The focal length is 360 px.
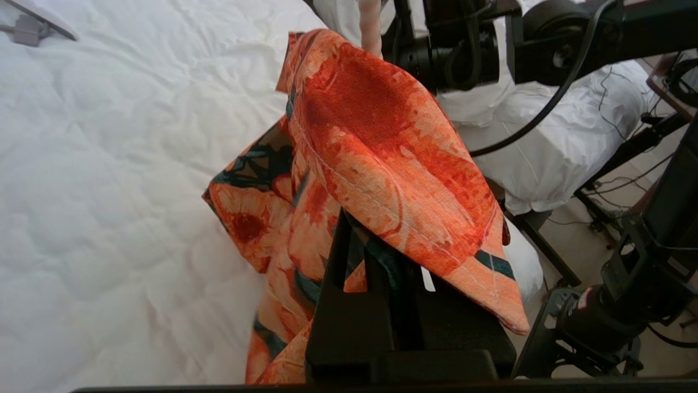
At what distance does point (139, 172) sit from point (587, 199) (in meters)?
1.69

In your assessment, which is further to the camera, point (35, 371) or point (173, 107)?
point (173, 107)

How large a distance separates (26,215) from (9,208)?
0.76 inches

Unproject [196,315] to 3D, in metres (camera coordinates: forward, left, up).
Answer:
(0.425, 0.185, -0.136)

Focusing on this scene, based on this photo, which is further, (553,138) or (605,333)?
(553,138)

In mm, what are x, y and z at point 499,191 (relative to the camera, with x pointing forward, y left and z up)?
(1178, -496, 35)

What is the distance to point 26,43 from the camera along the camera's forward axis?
20.53 inches

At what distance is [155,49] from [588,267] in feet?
5.38

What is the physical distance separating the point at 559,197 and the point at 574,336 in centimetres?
70.4

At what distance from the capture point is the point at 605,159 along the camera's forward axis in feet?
3.77

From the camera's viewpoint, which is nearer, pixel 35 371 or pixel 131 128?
pixel 35 371

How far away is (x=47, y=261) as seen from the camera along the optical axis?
1.273ft

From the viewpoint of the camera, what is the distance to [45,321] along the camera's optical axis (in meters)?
0.36

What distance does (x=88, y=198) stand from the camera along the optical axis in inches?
17.24

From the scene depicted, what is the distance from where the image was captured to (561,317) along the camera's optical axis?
0.57 m

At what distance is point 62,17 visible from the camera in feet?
1.89

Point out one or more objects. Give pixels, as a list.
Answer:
- shirt [382, 153]

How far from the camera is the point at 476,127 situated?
3.635 feet
